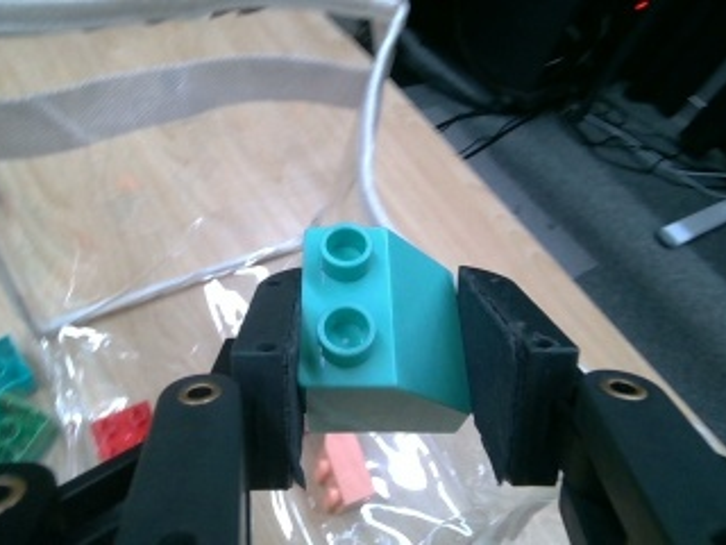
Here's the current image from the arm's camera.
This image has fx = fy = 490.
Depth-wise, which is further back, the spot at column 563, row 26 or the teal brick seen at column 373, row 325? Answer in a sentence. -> The spot at column 563, row 26 is the farther one.
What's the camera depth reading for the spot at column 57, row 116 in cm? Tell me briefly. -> Close to 18.1 cm.
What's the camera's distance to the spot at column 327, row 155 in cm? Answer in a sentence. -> It's 44.7 cm away.
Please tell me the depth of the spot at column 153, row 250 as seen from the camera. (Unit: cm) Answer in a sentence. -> I'd estimate 35.0 cm.
